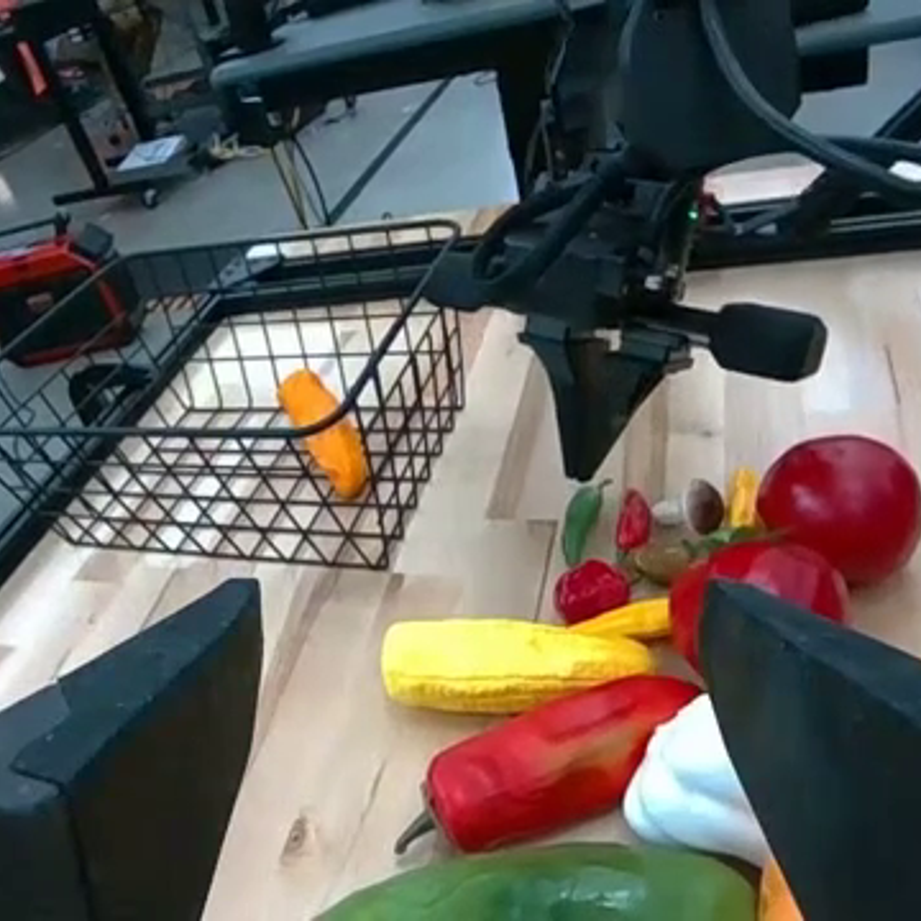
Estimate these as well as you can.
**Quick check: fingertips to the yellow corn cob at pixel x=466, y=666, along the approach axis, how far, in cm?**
21.3 centimetres forward.

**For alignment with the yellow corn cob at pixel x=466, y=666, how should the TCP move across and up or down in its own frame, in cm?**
The gripper should go 1.4 centimetres right and 14.9 centimetres down.

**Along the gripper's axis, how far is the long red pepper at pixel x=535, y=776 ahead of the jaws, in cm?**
It's 16.1 centimetres.

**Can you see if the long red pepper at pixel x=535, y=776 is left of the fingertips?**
No.

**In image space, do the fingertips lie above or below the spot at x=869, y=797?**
The fingertips appear above the spot at x=869, y=797 in the camera image.

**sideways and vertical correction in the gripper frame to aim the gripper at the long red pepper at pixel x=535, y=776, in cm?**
To line the gripper up with the long red pepper at pixel x=535, y=776 in its own frame, it should move 3.8 centimetres right and 16.3 centimetres down.

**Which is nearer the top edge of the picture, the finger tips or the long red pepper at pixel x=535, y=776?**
The finger tips are closer to the top edge than the long red pepper at pixel x=535, y=776.

